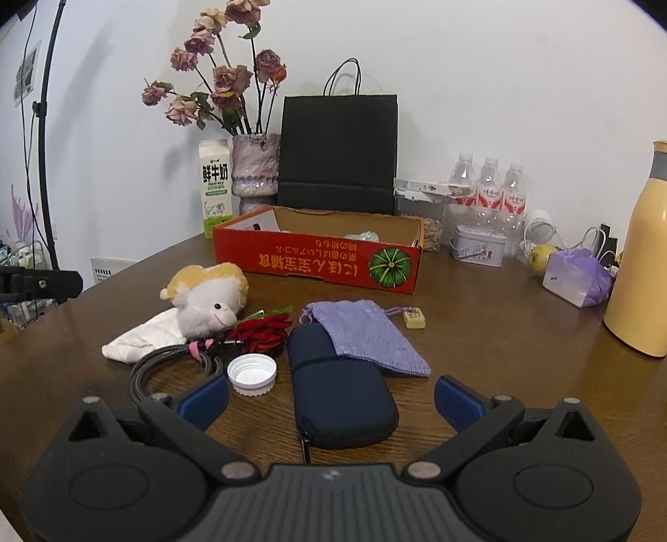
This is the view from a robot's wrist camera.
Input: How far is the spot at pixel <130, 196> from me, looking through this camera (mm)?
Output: roughly 934mm
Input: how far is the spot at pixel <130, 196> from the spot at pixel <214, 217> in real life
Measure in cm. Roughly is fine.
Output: roughly 52cm
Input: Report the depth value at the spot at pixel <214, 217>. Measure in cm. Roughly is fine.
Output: roughly 69cm
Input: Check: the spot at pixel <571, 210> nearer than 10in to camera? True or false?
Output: false
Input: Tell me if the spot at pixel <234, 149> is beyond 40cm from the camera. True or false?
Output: true
